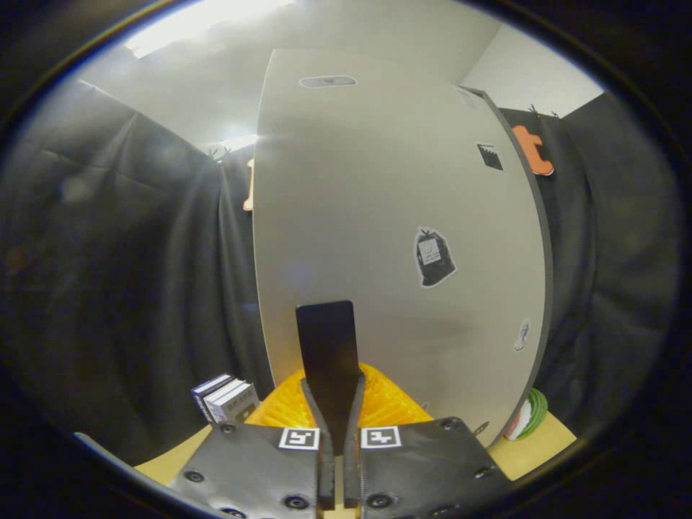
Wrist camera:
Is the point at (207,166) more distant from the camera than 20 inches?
yes
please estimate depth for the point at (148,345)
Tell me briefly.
18.1 inches or so.
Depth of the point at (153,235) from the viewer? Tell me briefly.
About 21.2 inches from the camera.
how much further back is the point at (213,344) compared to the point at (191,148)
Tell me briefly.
5.3 inches behind.
